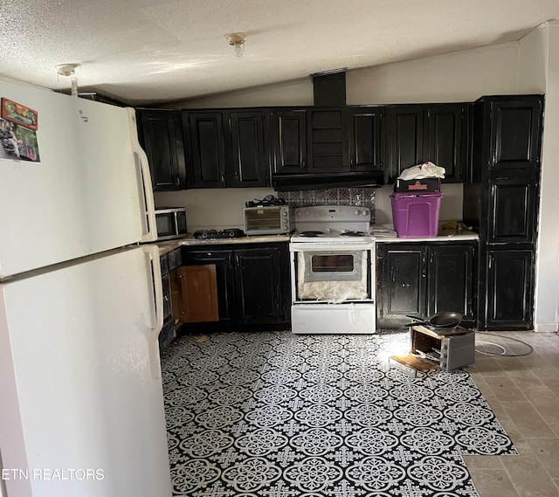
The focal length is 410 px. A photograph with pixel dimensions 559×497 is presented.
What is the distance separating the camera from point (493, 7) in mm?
2824

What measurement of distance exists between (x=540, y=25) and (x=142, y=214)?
377 cm

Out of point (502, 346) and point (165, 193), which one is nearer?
point (502, 346)

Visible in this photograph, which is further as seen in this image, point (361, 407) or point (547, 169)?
point (547, 169)

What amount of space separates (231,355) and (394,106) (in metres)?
2.72

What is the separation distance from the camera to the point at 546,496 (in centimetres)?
175

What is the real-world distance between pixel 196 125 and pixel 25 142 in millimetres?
3123

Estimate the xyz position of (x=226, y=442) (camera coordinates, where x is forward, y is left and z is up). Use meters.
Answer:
(2.24, 0.29, -1.07)

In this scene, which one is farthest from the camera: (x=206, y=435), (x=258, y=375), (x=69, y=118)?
(x=258, y=375)

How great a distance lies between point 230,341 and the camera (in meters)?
3.79

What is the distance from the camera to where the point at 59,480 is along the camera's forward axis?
3.28 ft

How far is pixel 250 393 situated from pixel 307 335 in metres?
1.16

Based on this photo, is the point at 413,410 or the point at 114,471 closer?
the point at 114,471

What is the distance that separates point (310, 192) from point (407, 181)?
102 cm

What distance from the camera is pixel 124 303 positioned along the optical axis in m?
1.34

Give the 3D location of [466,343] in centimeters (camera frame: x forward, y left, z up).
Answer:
(295, -136, -69)

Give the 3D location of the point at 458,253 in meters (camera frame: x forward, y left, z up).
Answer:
(3.69, -1.63, -0.05)

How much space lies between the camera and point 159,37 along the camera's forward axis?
236 centimetres

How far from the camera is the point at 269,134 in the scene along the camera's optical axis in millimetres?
3922

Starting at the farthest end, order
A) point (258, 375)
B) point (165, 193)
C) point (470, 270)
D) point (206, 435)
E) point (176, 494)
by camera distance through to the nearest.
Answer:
point (165, 193) → point (470, 270) → point (258, 375) → point (206, 435) → point (176, 494)

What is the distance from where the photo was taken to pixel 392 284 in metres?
3.77

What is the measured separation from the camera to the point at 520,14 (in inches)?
121

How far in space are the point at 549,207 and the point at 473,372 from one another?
1.71 meters
